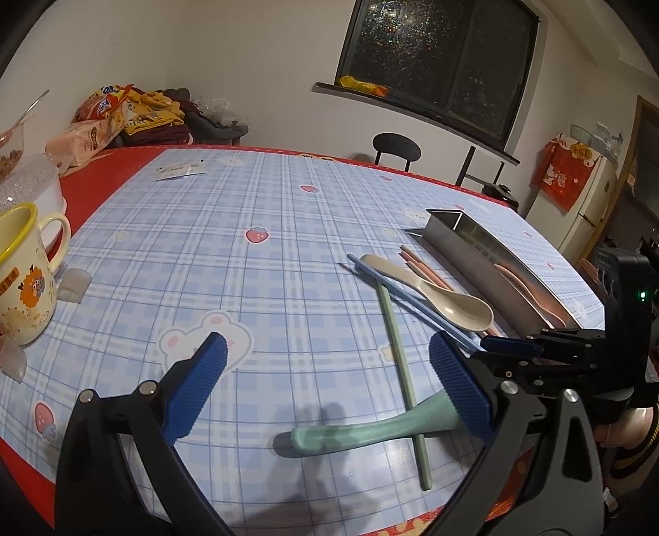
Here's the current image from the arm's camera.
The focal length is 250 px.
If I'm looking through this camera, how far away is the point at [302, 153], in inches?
Depth: 21.5 in.
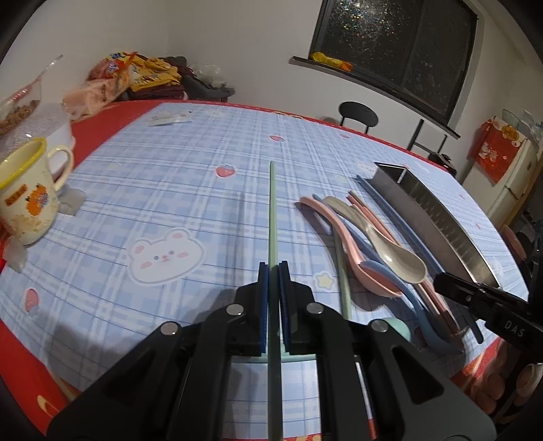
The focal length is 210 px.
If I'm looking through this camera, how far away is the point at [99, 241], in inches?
Depth: 5.6 in.
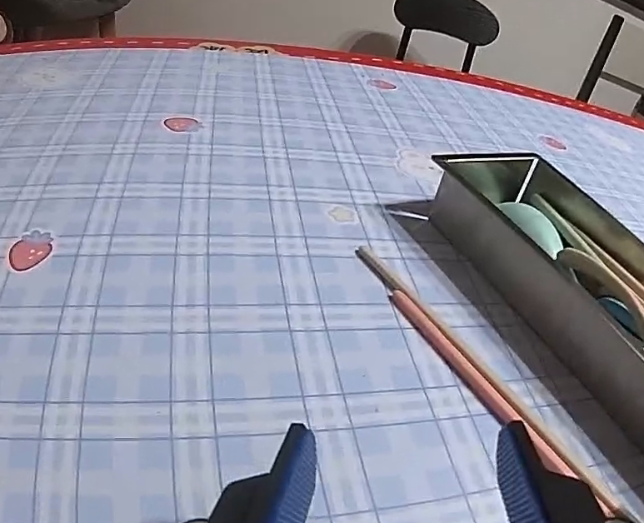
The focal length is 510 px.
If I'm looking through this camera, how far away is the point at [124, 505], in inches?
Depth: 5.8 in.
